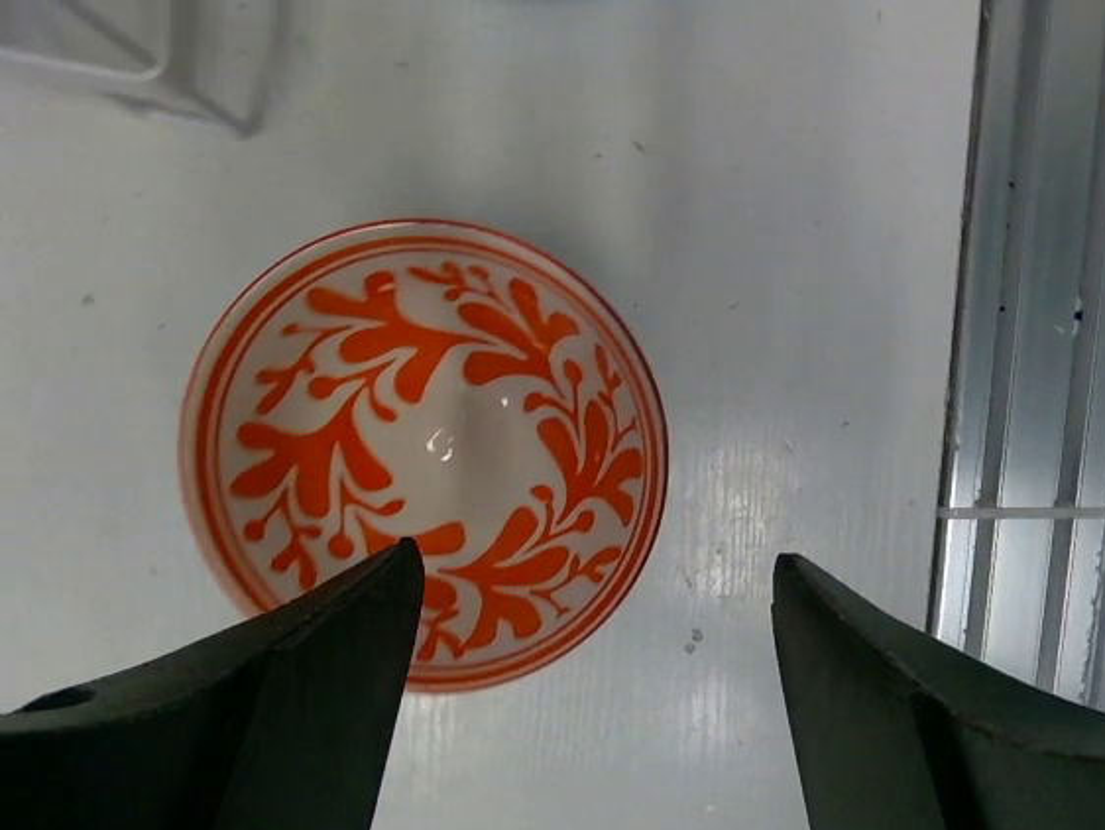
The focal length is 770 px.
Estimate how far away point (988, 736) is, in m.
0.06
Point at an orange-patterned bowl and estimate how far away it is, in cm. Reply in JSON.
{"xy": [417, 378], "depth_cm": 22.0}
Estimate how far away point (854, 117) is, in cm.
25.0
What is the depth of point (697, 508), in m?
0.26
